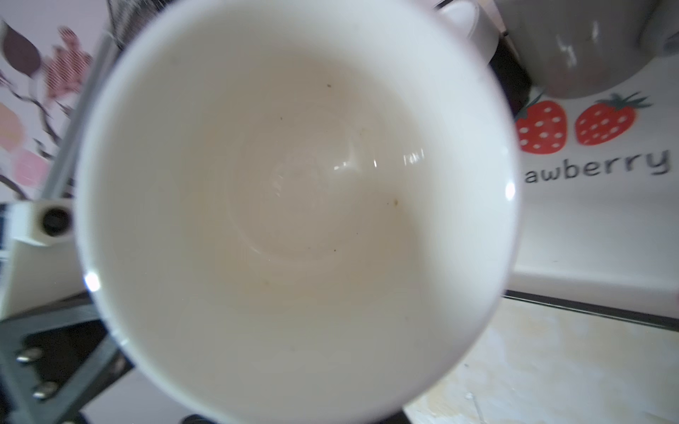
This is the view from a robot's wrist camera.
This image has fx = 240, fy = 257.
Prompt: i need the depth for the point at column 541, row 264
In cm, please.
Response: 19.5 cm

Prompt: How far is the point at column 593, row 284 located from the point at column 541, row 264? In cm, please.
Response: 3.0 cm

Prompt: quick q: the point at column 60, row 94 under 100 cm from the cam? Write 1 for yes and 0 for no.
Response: 1

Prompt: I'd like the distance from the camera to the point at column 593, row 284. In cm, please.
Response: 17.0 cm

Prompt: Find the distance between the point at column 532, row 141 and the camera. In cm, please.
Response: 22.4 cm

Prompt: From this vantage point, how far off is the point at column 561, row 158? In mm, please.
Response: 205 mm

